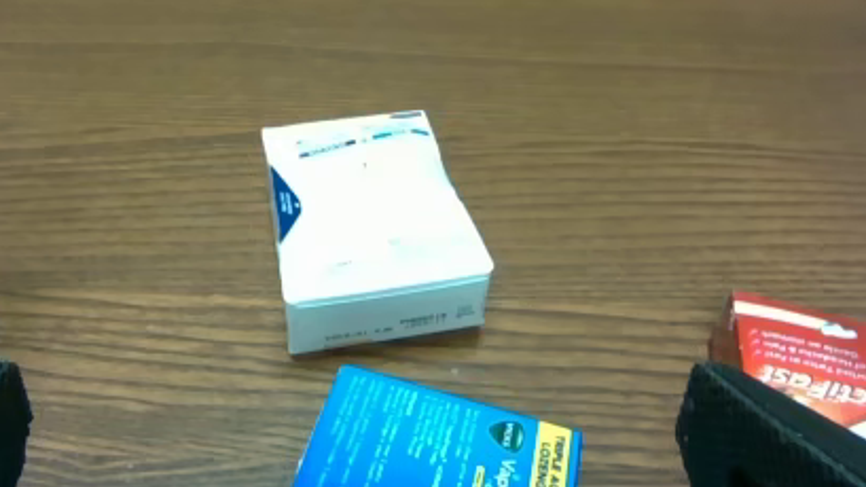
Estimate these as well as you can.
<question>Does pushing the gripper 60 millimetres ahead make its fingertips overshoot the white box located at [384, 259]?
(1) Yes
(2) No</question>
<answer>2</answer>
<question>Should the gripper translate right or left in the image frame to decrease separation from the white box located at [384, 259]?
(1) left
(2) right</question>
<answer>2</answer>
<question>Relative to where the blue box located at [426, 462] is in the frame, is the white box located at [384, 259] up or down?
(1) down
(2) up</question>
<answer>2</answer>
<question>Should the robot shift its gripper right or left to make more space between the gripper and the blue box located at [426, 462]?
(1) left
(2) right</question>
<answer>1</answer>
